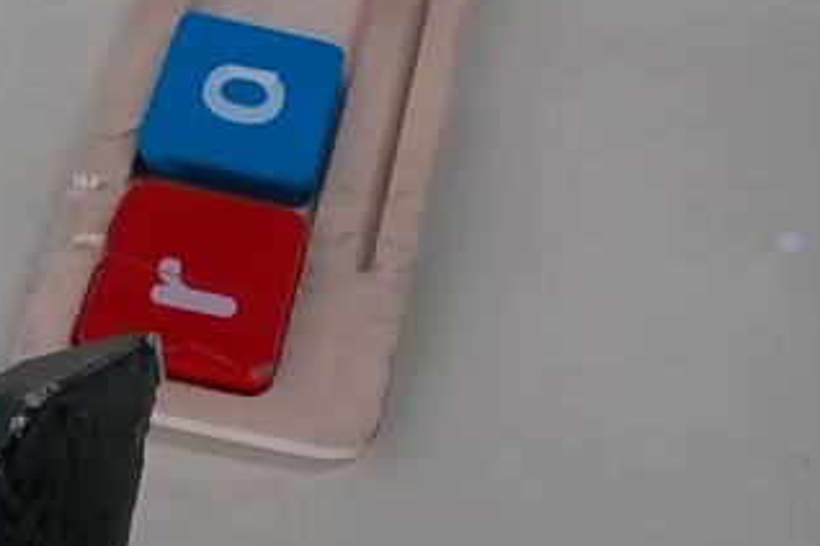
<question>After mirroring the image left-to-right, is the blue block located at (243, 106) on the right or left side?
(A) right
(B) left</question>
<answer>(A) right</answer>
<question>Hit the blue block located at (243, 106) from its right side, as seen in the image: would it move toward the picture's middle?
(A) no
(B) yes</question>
<answer>(A) no</answer>
